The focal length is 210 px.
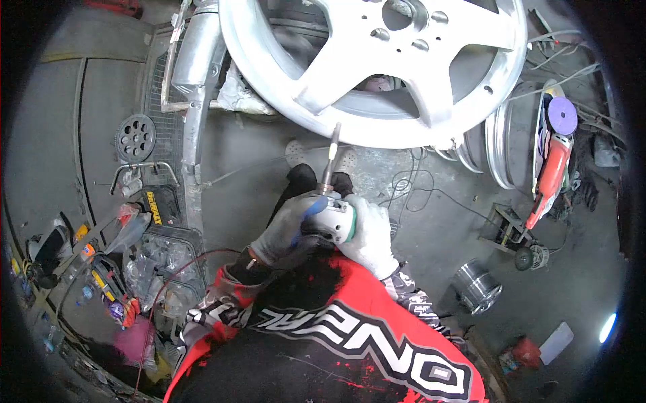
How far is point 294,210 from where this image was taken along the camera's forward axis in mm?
312

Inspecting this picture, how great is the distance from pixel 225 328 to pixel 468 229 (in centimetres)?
179.2

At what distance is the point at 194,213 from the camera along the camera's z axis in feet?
4.055

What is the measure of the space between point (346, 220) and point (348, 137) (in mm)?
169

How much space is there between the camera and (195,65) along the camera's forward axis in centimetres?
26.9

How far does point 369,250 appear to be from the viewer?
0.356 meters

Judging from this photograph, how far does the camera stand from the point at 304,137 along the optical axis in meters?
1.051

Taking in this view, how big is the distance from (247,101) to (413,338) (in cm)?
49.2

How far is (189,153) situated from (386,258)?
0.457 meters

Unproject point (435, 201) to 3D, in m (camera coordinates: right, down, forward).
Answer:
(0.797, -0.030, 1.239)

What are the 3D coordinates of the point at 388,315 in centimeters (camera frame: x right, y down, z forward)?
(9.3, 14.6, 23.5)

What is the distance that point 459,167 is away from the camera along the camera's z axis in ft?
4.052

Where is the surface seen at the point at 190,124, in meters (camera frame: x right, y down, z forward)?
(-0.264, -0.170, 0.343)

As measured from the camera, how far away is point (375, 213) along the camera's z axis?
1.255ft

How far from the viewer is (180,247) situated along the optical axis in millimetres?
1110

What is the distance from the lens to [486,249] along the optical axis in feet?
4.687

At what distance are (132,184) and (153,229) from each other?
377mm
